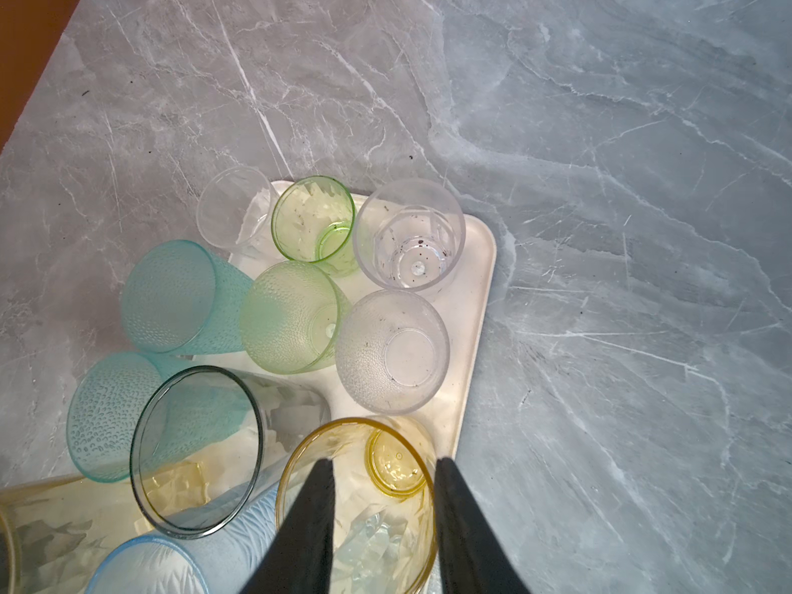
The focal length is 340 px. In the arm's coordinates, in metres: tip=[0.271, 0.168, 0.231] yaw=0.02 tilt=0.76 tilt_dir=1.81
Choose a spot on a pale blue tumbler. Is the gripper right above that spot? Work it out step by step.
Pale blue tumbler: at (185, 291)
Spot straight below the gripper: (436, 413)
Error right in the picture ≈ -0.167 m
Error up in the picture ≈ 0.084 m
Picture right, in the arm's axes = (cos(yaw), sin(yaw)) = (cos(0.02), sin(0.02)) = (1.000, 0.020)
Picture up, in the arm's axes = (-sin(yaw), cos(yaw)) = (-0.020, 1.000)
Move = error right × picture right + error up × picture up = -0.167 × (1.000, 0.020) + 0.084 × (-0.020, 1.000) = (-0.169, 0.081) m
Goal = tip + move = (0.271, 0.168) + (-0.169, 0.081) = (0.102, 0.249) m
Length of the move = √((-0.169)² + 0.081²) = 0.187 m
Lined up (within 0.02 m)? 0.187 ≥ 0.02, so no
